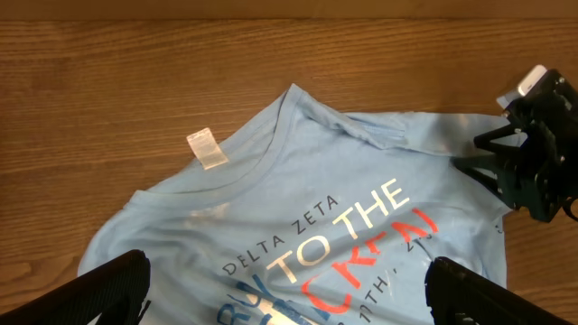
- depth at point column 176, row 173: 314 mm
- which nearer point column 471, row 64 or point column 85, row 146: point column 85, row 146
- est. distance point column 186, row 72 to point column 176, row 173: 118 mm
